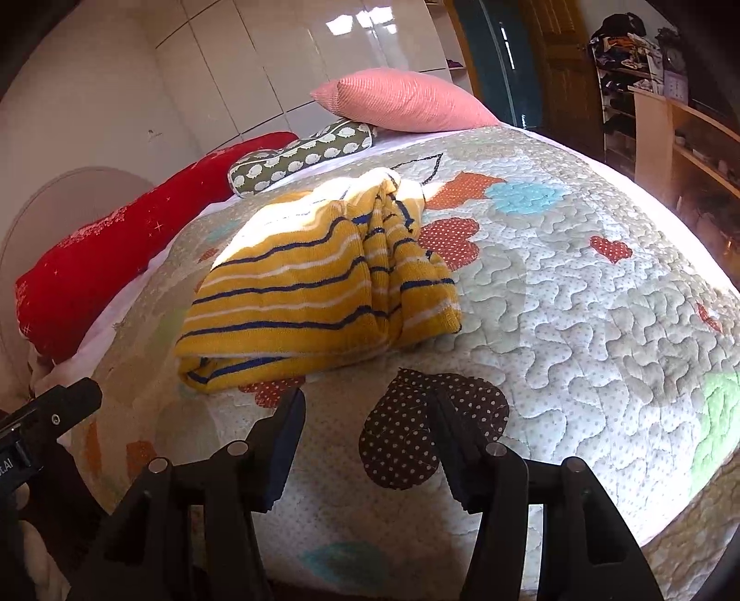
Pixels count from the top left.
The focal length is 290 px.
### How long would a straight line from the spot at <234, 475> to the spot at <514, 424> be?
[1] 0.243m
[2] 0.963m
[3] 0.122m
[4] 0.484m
[3] 0.122m

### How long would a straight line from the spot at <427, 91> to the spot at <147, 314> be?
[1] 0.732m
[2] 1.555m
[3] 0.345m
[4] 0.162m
[1] 0.732m

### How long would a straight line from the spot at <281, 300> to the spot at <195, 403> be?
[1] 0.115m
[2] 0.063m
[1] 0.115m

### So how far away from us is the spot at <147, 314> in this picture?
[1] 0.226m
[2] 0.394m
[2] 0.394m

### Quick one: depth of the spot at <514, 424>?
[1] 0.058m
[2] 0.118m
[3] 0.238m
[2] 0.118m

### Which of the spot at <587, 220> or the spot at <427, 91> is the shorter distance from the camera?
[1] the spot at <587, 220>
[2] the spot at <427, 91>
[1] the spot at <587, 220>

